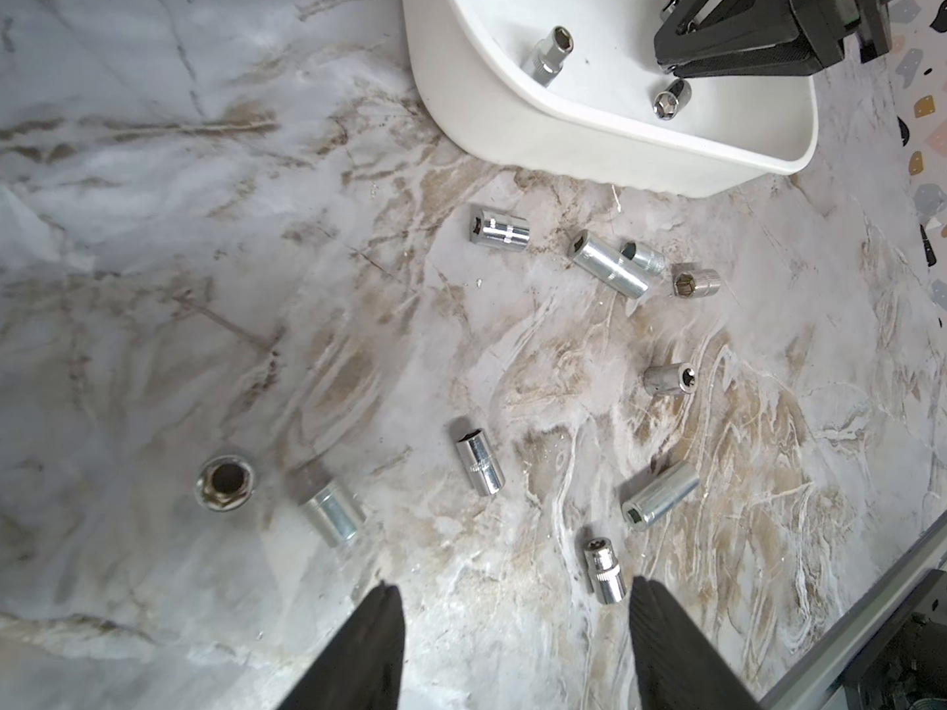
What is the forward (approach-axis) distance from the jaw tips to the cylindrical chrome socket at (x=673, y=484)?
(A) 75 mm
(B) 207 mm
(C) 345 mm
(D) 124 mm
D

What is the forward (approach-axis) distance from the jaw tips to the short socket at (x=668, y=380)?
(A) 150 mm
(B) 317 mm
A

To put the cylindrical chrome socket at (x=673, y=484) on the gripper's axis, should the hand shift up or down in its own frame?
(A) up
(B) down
B

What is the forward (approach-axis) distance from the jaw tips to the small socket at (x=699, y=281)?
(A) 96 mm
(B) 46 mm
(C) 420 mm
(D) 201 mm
D

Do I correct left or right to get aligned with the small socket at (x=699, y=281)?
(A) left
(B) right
B

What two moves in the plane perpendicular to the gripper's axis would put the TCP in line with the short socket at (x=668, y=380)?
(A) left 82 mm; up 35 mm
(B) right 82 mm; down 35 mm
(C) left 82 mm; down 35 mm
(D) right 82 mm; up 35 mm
B

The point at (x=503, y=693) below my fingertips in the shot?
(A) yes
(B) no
A

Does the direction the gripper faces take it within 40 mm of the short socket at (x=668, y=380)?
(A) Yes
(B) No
B

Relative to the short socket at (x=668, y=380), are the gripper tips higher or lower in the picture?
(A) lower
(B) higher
A

